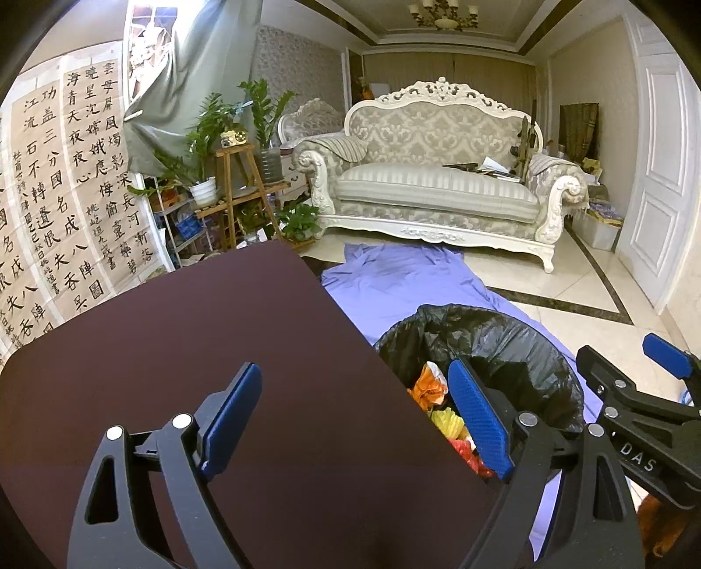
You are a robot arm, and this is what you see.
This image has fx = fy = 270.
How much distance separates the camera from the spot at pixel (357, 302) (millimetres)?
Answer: Somewhere near 1265 millimetres.
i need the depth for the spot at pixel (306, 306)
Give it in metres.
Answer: Looks like 0.279 metres.
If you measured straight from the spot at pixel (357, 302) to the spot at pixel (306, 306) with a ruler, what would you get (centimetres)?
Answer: Close to 98.8 centimetres.
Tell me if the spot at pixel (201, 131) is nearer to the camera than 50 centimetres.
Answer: nope
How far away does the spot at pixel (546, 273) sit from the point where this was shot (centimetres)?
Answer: Roughly 137.3 centimetres.
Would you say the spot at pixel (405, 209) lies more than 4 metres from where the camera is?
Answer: nope
